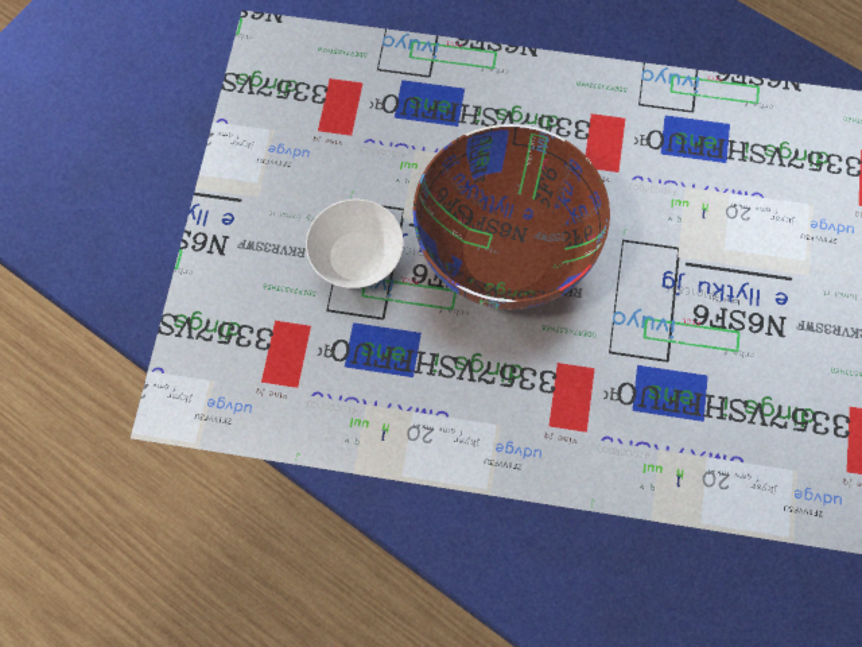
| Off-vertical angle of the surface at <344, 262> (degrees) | 90° |
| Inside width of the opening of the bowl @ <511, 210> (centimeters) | 16.0 centimetres |
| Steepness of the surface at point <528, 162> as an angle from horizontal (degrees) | 63° |
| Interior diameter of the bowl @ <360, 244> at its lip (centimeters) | 8.3 centimetres |
